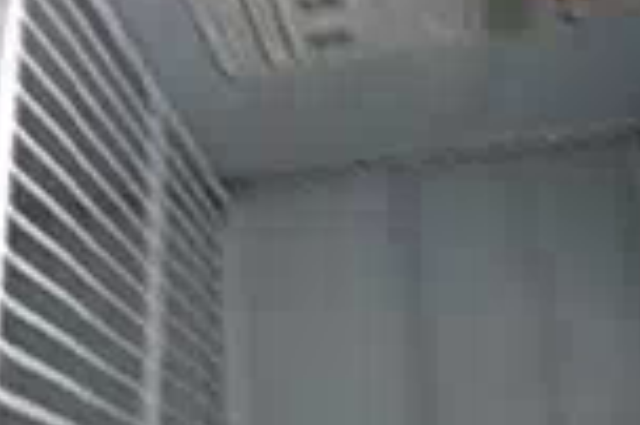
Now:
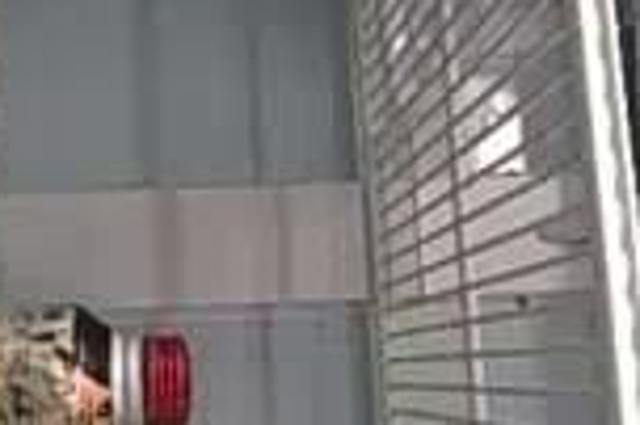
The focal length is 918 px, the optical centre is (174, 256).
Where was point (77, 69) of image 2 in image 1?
[335, 321]
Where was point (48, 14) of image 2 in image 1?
[302, 265]
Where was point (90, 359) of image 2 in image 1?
out of view
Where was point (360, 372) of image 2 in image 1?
out of view
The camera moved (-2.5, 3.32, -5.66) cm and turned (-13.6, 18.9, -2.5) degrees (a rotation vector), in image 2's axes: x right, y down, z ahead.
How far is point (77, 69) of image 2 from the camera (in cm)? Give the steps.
Same point in image 1: (335, 321)
Lens distortion: small
With the camera's turn undone = (335, 321) rotated by (13.6, -18.9, 2.5) degrees = (30, 100)
Shift in x = 30 - 77 = -47 px
Pixels from centre = 30 - 174 = -144 px
Depth = (focal length * move right - pixels from centre * move ahead) / shift = (918 * (-2.5) - (-144) * (-5.66)) / (-47) = (-2295 - 815.04) / (-47) = -3110.04 / (-47) = 66.2 cm
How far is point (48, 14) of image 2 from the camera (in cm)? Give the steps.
Same point in image 1: (302, 265)
Lens distortion: small
With the camera's turn undone = (302, 265) rotated by (13.6, -18.9, 2.5) degrees = (-1, 40)
Shift in x = -1 - 48 = -49 px
Pixels from centre = -1 - 174 = -175 px
Depth = (focal length * move right - pixels from centre * move ahead) / shift = (918 * (-2.5) - (-175) * (-5.66)) / (-49) = (-2295 - 990.5) / (-49) = -3285.5 / (-49) = 67.1 cm
